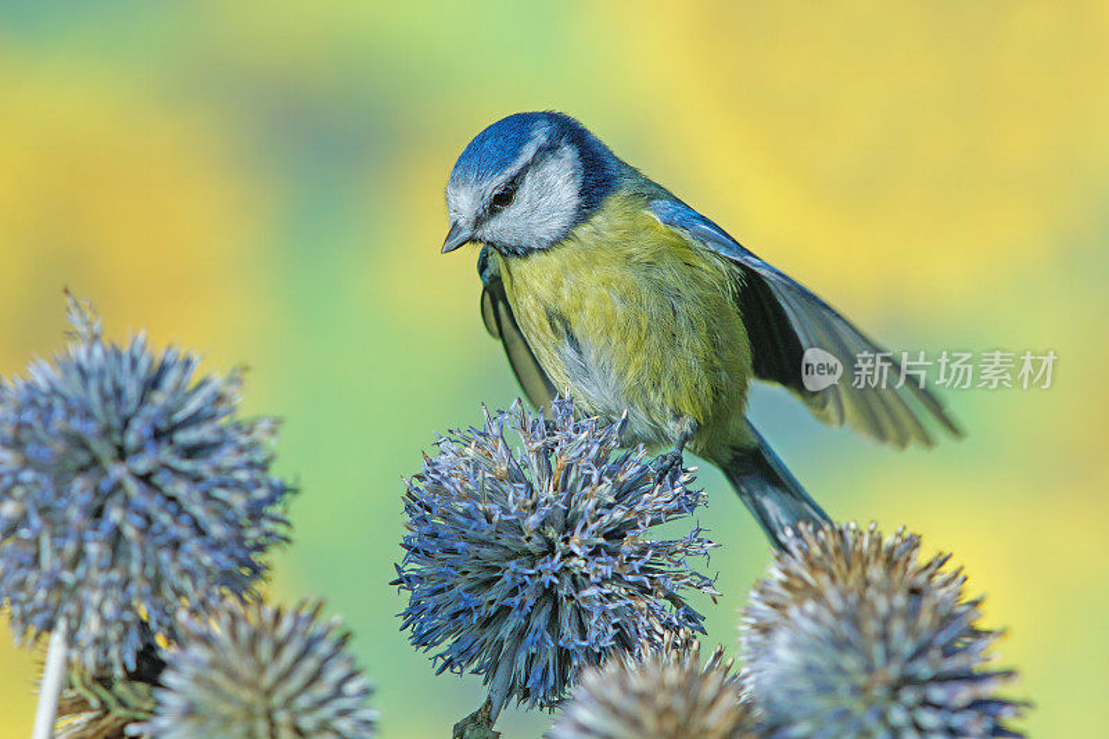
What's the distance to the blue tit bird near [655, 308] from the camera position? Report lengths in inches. 9.2
